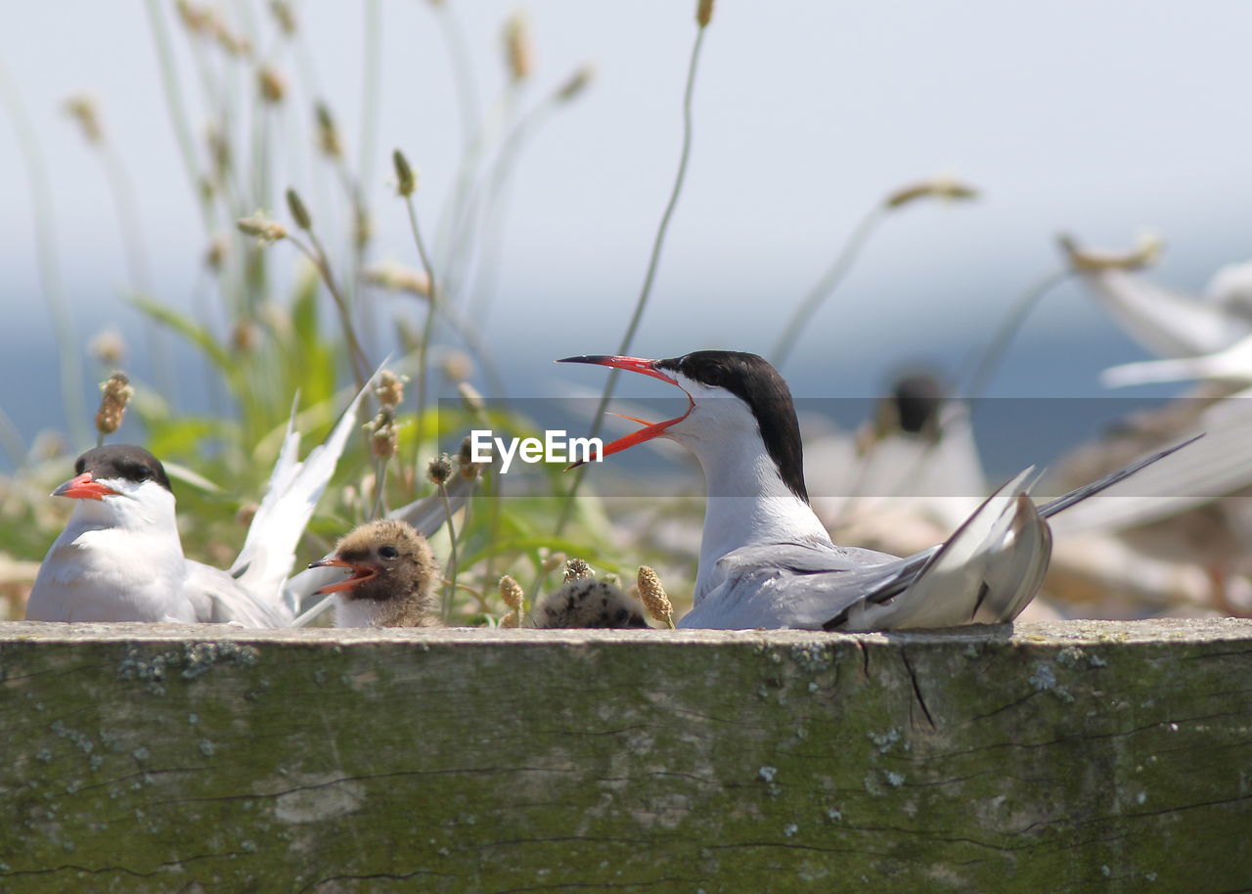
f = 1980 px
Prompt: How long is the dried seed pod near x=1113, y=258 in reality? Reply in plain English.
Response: around 3.9cm

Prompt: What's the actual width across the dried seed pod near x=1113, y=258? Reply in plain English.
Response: 0.7cm

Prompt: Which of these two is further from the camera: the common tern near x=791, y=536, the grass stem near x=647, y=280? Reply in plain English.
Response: The grass stem is further.

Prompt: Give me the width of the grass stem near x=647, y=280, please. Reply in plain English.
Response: About 0.3cm across.

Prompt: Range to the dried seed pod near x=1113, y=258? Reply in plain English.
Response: 81.3cm from the camera.

